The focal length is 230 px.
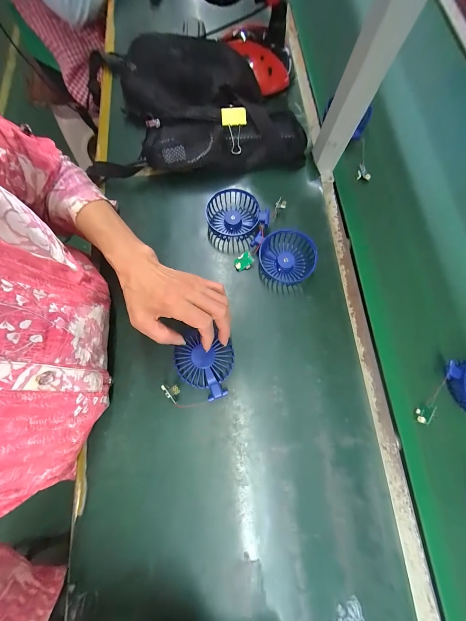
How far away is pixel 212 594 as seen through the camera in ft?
0.92

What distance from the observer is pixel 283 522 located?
0.995ft

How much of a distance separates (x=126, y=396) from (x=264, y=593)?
295 mm

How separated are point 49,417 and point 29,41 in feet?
3.23

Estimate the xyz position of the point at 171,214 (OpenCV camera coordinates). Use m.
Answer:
(-0.111, -0.173, 0.421)

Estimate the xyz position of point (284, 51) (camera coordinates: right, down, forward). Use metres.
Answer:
(0.103, -0.523, 0.473)

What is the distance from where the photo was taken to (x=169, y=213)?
16.51 inches

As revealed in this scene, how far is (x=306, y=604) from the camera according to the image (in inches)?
11.11

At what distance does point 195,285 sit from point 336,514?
342mm

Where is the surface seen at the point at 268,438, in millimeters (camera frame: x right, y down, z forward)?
(50, 177, 326)

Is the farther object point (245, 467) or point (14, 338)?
point (245, 467)

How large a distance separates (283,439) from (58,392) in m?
0.28

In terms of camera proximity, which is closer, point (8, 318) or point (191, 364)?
point (8, 318)

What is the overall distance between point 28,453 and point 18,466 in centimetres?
1.1

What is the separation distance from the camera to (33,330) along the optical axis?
8.41 inches

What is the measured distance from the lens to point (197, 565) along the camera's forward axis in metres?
0.29

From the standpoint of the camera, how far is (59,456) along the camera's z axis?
24.6 centimetres

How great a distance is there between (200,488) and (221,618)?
5.36 inches

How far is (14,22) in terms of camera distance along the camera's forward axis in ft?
1.98

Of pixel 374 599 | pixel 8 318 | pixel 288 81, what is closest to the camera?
pixel 8 318

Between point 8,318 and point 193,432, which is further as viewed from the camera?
point 193,432

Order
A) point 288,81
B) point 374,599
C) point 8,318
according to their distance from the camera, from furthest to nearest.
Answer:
1. point 288,81
2. point 374,599
3. point 8,318

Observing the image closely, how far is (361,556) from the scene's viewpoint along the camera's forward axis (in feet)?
0.95
